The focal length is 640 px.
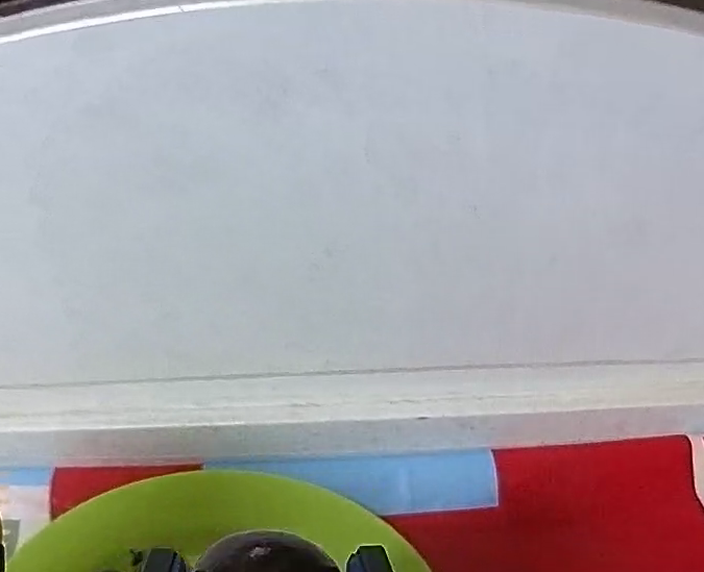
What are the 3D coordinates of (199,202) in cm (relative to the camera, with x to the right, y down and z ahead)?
(-6.5, -3.7, 27.3)

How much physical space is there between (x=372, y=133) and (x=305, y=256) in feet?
0.21

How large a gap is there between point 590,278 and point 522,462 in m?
0.10

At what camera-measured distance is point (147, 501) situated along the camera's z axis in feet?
0.96

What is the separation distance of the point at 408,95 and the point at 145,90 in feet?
0.35

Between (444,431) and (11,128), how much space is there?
25.5cm

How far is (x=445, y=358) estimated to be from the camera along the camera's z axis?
0.32 m

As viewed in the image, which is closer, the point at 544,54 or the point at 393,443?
the point at 544,54

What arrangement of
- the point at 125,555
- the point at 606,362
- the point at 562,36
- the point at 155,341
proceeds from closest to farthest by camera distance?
the point at 562,36 < the point at 125,555 < the point at 155,341 < the point at 606,362

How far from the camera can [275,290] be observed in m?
0.30

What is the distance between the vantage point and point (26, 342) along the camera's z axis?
29.8cm

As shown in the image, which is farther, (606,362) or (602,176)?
(606,362)

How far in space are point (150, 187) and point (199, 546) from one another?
16.8 cm

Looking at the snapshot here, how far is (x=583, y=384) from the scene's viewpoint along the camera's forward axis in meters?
0.33

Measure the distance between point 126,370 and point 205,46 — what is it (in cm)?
16.8

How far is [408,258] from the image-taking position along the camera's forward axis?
29.5cm

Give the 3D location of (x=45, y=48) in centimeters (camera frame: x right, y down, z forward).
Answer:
(-12.0, -10.3, 23.0)

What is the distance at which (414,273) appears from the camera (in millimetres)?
299

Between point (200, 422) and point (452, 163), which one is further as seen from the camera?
point (200, 422)

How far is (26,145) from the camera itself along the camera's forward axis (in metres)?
0.25

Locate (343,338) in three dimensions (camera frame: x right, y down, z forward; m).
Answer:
(-0.004, 0.025, 0.313)

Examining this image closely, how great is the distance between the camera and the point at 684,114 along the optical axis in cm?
26.6

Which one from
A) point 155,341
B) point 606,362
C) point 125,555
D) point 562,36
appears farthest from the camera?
point 606,362
